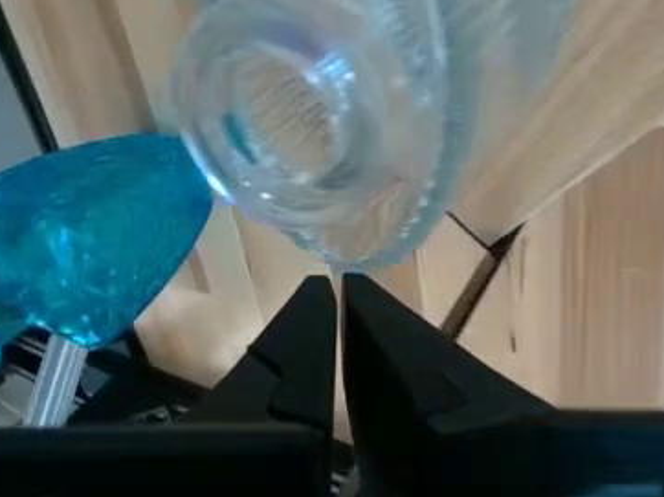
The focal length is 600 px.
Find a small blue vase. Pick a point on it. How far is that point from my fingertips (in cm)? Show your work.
Where the fingertips would meet: pixel (335, 298), depth ≈ 10.9 cm
Small blue vase: pixel (85, 219), depth ≈ 23.9 cm
Ahead = object depth − fingertip depth = 23.9 − 10.9 = 13.0 cm
Right of the fingertips ≈ -8.8 cm
Down from the fingertips ≈ -1.0 cm
Total distance = √(ahead² + right² + down²) = √(13.0² + (-8.8)² + (-1.0)²) = 15.7 cm
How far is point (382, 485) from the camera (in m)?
0.07
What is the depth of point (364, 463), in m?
0.08
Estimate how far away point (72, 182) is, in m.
0.25
